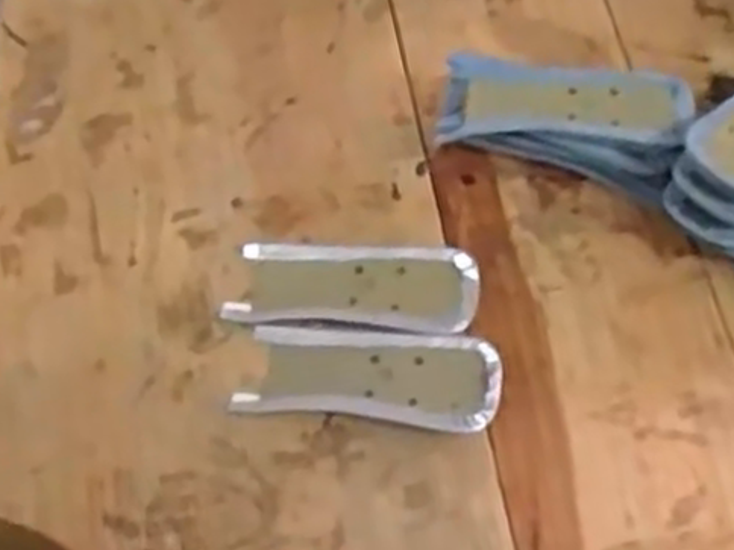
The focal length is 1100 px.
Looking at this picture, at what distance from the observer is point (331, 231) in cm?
55.1

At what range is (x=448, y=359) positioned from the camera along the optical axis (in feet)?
1.640

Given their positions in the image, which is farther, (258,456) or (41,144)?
(41,144)

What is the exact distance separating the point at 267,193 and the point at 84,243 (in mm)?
97

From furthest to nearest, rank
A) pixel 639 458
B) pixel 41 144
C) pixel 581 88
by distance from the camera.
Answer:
1. pixel 41 144
2. pixel 581 88
3. pixel 639 458

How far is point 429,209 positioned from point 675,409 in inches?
6.17

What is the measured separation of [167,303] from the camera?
21.20 inches

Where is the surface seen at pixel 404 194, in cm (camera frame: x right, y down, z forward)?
(1.9, -4.2, 56.9)

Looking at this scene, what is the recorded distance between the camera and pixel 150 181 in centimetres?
57.6

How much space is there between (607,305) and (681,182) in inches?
2.66

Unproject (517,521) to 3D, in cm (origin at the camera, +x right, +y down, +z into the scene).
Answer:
(6.5, 10.6, 47.7)

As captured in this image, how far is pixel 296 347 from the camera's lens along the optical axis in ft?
1.699

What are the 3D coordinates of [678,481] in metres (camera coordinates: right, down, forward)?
(0.135, 0.089, 0.479)

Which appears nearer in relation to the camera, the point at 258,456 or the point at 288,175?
the point at 258,456

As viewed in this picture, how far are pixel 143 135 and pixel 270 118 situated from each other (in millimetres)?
69

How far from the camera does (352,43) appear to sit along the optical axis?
0.621 meters

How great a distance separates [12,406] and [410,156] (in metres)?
0.234

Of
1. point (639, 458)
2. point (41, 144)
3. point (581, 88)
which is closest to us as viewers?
point (639, 458)

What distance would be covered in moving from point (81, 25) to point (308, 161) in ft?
0.552

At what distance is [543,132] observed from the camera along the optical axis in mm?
530

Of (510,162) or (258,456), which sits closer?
(258,456)

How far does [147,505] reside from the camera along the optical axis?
1.608 ft

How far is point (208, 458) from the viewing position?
500mm
